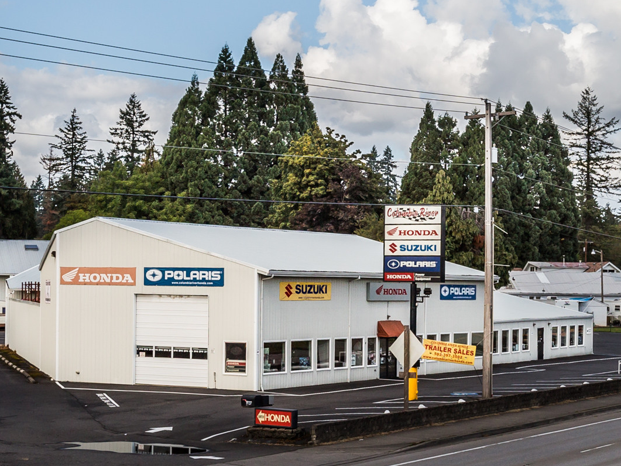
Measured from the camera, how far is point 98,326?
137ft

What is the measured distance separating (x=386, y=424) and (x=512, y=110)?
1327cm

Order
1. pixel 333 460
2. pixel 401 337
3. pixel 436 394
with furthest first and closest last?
pixel 436 394 → pixel 401 337 → pixel 333 460

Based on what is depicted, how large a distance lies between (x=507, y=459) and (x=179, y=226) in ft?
86.1

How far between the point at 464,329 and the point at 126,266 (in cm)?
1941

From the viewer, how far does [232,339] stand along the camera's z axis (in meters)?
38.8

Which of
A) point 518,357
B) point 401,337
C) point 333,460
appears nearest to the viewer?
point 333,460

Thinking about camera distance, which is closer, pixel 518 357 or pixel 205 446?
pixel 205 446

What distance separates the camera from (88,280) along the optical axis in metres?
42.3

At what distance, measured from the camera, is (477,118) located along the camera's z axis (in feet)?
108

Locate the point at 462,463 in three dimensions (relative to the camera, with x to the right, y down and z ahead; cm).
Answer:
(395, 602, 2337)

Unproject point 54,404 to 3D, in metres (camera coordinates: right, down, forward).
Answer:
(-9.60, 6.48, 35.17)

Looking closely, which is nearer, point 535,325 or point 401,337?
point 401,337

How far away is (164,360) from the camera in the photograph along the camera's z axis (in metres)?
40.4

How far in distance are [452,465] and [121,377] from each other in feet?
71.3

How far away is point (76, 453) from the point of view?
25.0 metres

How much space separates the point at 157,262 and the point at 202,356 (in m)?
4.66

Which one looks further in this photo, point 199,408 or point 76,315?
point 76,315

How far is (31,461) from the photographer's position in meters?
23.9

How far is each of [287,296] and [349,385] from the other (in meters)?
5.68

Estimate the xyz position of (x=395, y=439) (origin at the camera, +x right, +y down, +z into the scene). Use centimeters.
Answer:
(260, 627, 2735)

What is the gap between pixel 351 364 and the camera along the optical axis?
4264 centimetres

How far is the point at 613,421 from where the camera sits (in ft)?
104
